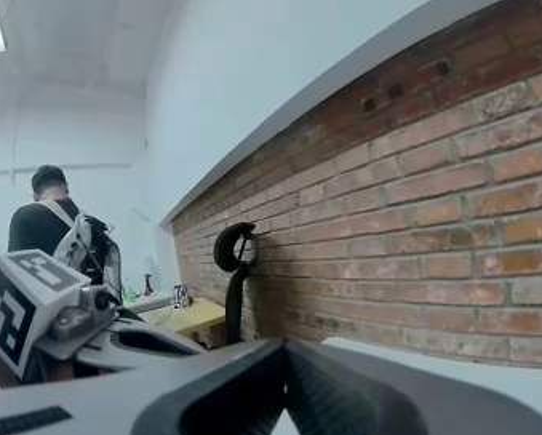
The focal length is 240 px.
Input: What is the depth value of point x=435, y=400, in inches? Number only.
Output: 2.0
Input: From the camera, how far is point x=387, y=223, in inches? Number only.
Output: 20.4
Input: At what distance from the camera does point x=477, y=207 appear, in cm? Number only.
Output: 35.2
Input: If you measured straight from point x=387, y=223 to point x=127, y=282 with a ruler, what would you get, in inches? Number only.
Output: 86.3
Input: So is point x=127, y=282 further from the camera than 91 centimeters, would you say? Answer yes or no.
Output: yes
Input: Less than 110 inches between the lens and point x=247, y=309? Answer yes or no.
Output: yes
